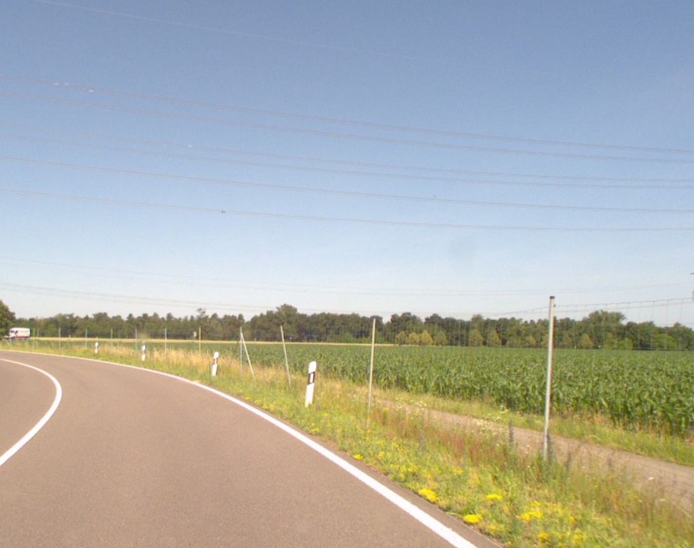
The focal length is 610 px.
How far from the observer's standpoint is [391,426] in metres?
10.0

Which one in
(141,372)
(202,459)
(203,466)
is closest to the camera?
(203,466)

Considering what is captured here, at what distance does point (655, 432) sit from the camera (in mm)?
13891

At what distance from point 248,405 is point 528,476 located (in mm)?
7589

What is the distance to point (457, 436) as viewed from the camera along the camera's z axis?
845cm

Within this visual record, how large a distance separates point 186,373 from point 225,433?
1420 cm

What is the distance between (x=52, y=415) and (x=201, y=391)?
5.34 metres

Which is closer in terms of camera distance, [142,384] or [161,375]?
[142,384]

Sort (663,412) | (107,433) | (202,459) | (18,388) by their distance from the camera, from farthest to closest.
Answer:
(18,388), (663,412), (107,433), (202,459)

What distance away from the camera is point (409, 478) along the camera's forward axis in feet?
21.0

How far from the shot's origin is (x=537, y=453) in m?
6.82

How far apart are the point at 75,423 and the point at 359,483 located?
22.1ft

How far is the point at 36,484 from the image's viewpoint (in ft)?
19.5

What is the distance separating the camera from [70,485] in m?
6.00

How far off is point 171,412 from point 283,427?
129 inches

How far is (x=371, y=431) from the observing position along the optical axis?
9.67 meters

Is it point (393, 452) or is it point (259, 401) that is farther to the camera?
point (259, 401)

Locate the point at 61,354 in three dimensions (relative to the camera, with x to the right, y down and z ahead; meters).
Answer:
(-20.81, 5.66, 41.31)

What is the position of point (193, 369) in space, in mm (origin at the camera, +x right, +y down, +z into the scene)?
(-6122, 3698, 23411)

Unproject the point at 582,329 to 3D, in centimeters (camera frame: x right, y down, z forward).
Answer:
(223, 57, 673)

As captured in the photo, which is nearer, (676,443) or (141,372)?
(676,443)

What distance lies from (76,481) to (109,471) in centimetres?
55

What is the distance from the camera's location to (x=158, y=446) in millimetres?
8261
